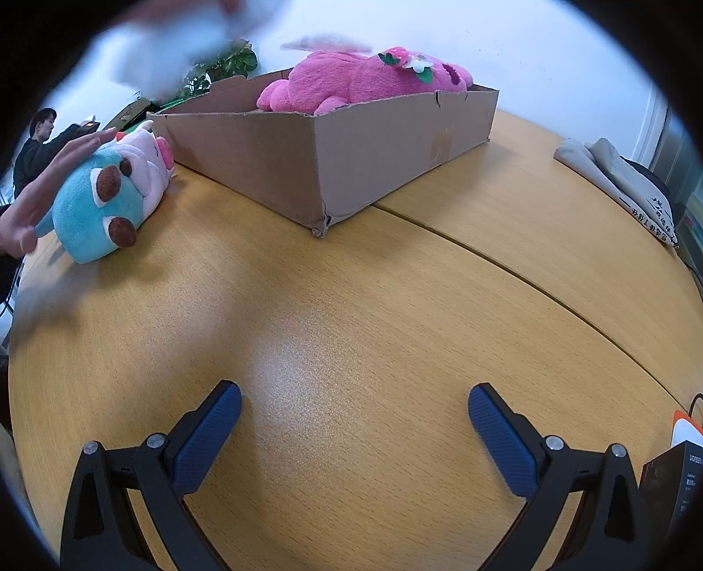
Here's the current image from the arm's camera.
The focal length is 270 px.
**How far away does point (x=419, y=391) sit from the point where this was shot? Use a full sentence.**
Looking through the camera, point (x=419, y=391) is about 11.3 centimetres away.

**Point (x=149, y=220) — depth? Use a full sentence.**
From the viewpoint of this photo, point (x=149, y=220) is 20.6 centimetres away.

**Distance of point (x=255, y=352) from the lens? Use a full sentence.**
The camera is separated from point (x=255, y=352) by 12.5 centimetres.

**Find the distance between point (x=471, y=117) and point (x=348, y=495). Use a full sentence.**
The direct distance between point (x=471, y=117) and point (x=348, y=495) works out to 35.7 centimetres.

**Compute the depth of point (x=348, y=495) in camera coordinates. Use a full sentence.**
From where the picture was taken, point (x=348, y=495) is about 8.7 centimetres away.

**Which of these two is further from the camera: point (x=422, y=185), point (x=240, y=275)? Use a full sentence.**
For point (x=422, y=185) versus point (x=240, y=275), the deeper object is point (x=422, y=185).

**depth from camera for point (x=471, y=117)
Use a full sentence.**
The distance from the camera to point (x=471, y=117) is 23.7 centimetres.

